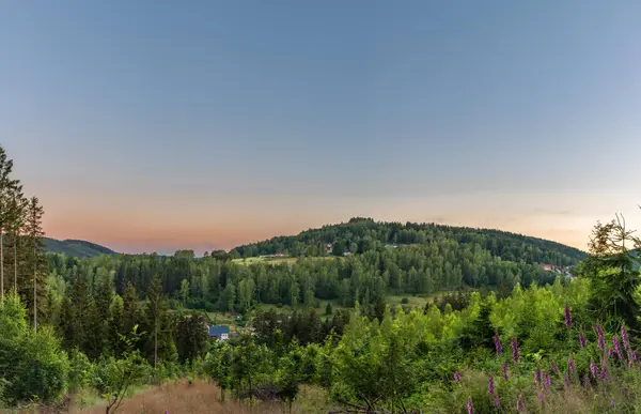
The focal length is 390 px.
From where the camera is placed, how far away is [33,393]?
1898cm

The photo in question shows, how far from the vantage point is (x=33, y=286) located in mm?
39438

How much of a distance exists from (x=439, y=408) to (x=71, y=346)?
60750 mm

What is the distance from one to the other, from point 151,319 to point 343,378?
47.9 meters

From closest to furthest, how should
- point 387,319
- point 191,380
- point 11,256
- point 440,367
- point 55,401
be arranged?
point 440,367 < point 55,401 < point 191,380 < point 11,256 < point 387,319

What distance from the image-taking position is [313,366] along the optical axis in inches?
655

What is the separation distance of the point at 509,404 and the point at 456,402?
758 mm

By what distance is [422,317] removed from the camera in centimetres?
5462

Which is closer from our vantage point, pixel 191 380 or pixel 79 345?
pixel 191 380

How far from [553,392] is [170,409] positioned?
11980mm

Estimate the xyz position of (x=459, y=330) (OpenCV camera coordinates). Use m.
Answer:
(8.09, 7.13, 22.80)

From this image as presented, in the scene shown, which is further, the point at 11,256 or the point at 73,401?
the point at 11,256

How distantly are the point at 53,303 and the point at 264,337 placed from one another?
5698 cm

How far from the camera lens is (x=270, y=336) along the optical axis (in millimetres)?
19312

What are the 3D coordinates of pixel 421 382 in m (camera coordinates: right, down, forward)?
(3.21, 5.57, 12.49)

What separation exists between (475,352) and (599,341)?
47.5 ft

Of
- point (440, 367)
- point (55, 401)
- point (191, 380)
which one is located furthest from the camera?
point (191, 380)

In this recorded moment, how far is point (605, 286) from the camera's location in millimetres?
10883

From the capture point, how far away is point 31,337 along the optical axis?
2150 centimetres

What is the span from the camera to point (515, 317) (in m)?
24.4

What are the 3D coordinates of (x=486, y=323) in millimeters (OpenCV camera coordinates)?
(8977, 6293, 21219)

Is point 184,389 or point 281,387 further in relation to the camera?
point 184,389

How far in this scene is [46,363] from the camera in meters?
19.7
